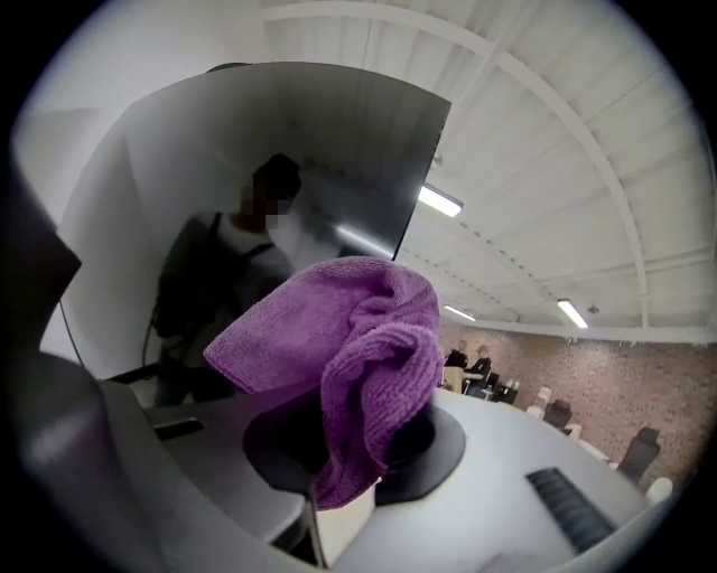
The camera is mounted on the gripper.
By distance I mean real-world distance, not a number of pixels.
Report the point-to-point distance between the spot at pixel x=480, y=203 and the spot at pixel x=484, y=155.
0.64 meters
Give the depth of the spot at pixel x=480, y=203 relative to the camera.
1.59 meters
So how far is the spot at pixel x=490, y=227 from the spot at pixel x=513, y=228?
0.31 meters
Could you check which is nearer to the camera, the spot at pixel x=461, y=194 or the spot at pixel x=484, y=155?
the spot at pixel x=484, y=155
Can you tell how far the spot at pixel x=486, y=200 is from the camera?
1.51 meters
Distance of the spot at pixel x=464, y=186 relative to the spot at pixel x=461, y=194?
0.13 meters
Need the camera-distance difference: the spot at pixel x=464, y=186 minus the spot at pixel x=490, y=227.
-0.35 meters
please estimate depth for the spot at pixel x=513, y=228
1.63 meters
